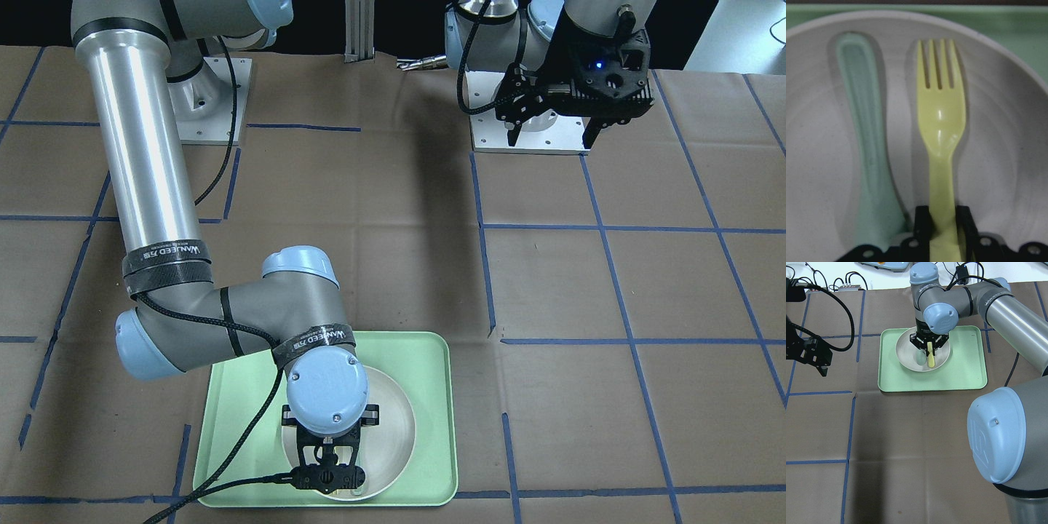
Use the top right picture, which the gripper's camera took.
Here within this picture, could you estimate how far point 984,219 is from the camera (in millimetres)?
158

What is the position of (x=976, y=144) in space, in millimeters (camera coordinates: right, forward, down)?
(34, 144, 8)

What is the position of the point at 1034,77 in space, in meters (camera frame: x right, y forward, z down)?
(0.063, 0.132, -0.029)

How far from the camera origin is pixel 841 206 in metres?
0.153

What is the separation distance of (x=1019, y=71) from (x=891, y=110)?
6.8 cm

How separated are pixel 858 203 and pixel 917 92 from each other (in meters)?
0.075

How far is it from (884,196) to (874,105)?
53 mm

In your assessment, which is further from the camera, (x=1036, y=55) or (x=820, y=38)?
(x=1036, y=55)

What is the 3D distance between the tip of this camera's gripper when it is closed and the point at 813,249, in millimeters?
82

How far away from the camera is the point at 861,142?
0.451 feet

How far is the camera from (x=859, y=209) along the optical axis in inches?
5.97

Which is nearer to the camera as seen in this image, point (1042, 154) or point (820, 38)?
point (820, 38)

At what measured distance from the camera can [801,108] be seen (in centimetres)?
13.4

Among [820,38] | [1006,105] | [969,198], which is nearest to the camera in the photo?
[820,38]

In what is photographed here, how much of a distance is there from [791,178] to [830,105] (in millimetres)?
50

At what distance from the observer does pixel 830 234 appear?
0.158m

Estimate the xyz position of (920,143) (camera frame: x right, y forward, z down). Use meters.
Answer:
(0.002, 0.142, 0.007)

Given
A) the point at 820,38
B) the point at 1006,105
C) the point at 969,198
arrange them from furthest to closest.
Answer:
the point at 969,198 > the point at 1006,105 > the point at 820,38

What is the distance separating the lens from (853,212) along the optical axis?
0.505 ft

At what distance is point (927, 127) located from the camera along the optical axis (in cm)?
13.2

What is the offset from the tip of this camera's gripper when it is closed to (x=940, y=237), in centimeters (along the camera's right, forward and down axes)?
(-0.3, -1.2, 0.3)

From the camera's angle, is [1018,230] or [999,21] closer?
[999,21]

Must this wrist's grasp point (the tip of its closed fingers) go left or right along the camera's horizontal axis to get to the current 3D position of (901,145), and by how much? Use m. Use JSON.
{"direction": "left", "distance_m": 0.025}

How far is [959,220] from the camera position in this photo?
141mm

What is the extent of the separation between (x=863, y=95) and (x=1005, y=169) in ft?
0.299

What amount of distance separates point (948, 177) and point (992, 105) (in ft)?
0.152
